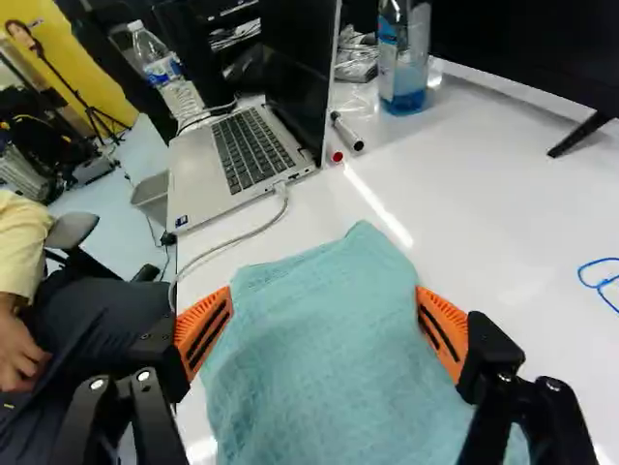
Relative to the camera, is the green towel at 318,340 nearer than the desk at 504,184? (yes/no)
Yes.
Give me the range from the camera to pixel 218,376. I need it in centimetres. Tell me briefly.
Approximately 17.4 cm.
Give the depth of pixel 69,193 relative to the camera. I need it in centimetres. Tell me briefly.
Around 237.6 cm.
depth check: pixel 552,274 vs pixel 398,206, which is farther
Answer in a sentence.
Pixel 398,206 is further away.
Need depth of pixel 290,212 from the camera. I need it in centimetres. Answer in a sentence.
The depth is 29.5 cm.
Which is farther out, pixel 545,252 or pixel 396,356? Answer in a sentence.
The more distant is pixel 545,252.
